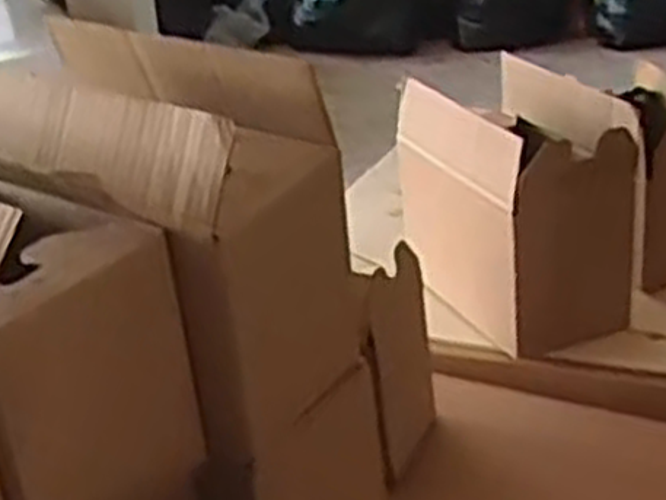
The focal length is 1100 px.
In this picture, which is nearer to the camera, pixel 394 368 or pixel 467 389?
pixel 394 368

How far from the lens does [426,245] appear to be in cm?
120.0

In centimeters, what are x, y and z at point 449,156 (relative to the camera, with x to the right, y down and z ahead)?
(11.9, -9.5, 112.1)

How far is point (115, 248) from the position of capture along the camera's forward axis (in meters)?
0.620

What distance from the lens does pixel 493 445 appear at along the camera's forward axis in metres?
0.945

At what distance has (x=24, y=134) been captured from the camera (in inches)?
27.35

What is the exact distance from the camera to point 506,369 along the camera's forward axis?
1068 mm

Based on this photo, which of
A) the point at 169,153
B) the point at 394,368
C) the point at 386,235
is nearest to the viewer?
the point at 169,153

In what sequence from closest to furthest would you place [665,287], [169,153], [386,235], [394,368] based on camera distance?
[169,153] < [394,368] < [665,287] < [386,235]

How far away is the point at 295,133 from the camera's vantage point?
716 mm

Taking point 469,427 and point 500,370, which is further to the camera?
point 500,370

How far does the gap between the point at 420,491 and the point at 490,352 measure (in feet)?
0.806

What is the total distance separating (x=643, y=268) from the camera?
3.874 ft

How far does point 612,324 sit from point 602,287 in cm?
4.7

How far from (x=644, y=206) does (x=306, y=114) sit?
55.4cm

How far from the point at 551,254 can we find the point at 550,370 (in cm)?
11.6

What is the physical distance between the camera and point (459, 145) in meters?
1.095

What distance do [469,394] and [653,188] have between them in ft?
1.003

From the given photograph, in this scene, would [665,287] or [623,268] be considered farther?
[665,287]

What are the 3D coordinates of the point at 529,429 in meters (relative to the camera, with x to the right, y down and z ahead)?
(0.174, 0.159, 0.958)

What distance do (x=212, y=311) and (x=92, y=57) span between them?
230 millimetres

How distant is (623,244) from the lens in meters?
1.033

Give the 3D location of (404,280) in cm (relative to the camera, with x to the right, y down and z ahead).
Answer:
(5.8, 2.5, 89.1)
